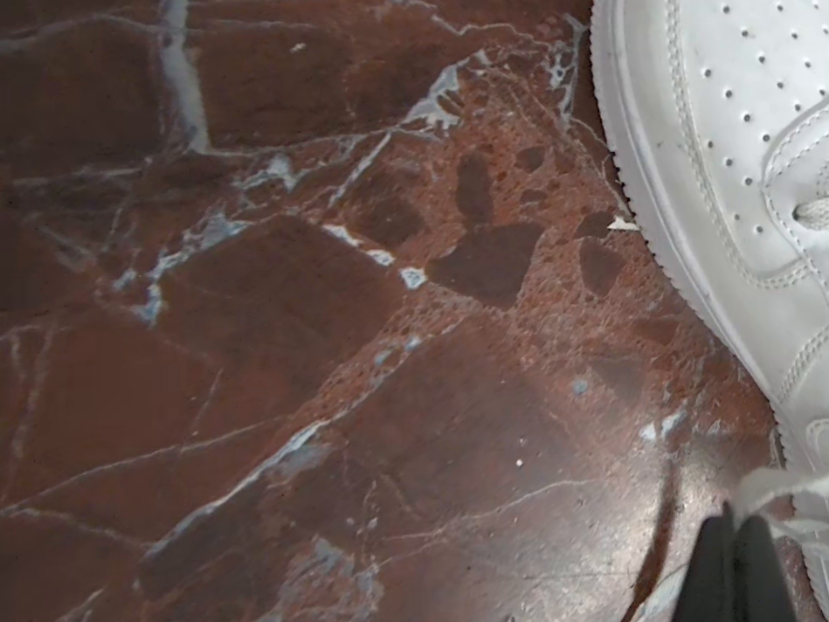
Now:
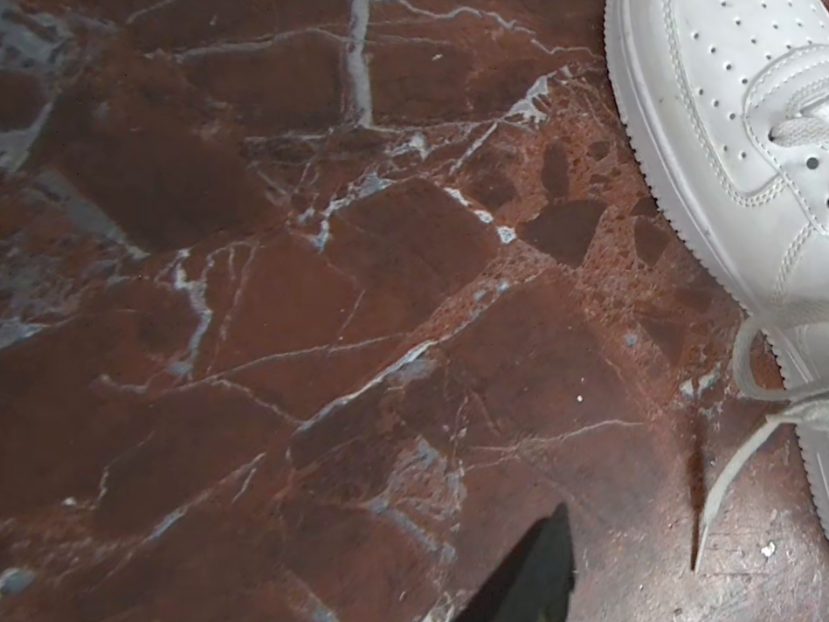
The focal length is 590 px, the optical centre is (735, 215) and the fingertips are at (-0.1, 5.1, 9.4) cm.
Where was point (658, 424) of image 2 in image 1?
[615, 477]
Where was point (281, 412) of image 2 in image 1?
[120, 536]
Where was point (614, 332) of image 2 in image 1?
[559, 380]
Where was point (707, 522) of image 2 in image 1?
[675, 573]
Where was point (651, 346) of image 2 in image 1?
[604, 391]
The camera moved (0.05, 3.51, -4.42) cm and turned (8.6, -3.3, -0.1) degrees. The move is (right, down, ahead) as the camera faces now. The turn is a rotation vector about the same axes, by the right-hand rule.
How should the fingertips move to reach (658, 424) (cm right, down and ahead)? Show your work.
Match in image 1: (615, 477)
Lens distortion: small
With the camera's turn undone = (615, 477) rotated by (-8.6, 3.3, 0.1) degrees = (641, 588)
Shift in y = 588 - 424 = 164 px
Pixels from centre = 588 - 215 = 373 px
Depth = (focal length × move down - pixels from centre × move ahead) / shift = (590 × 3.51 - 373 × (-4.42)) / 164 = (2070.9 - (-1648.66)) / 164 = 3719.56 / 164 = 22.7 cm
Right of the camera ≈ -3.0 cm
Down from the camera ≈ 7.5 cm
Offset = (right, down, depth) - fingertips = (-3.0, 7.5, 22.7) - (-0.1, 5.1, 9.4) = (-2.9, 2.4, 13.3) cm
Between the fingers? no
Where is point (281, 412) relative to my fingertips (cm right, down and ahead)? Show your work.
Match in image 1: (120, 536)
Lens distortion: small
With the camera's turn undone = (120, 536) rotated by (-8.6, 3.3, 0.1) degrees = (132, 637)
Shift in y = 637 - 412 = 225 px
Pixels from centre = 637 - 215 = 422 px
Depth = (focal length × move down - pixels from centre × move ahead) / shift = (590 × 3.51 - 422 × (-4.42)) / 225 = (2070.9 - (-1865.24)) / 225 = 3936.14 / 225 = 17.5 cm
Right of the camera ≈ -13.5 cm
Down from the camera ≈ 5.5 cm
Offset = (right, down, depth) - fingertips = (-13.5, 5.5, 17.5) - (-0.1, 5.1, 9.4) = (-13.4, 0.4, 8.1) cm
Between the fingers? no
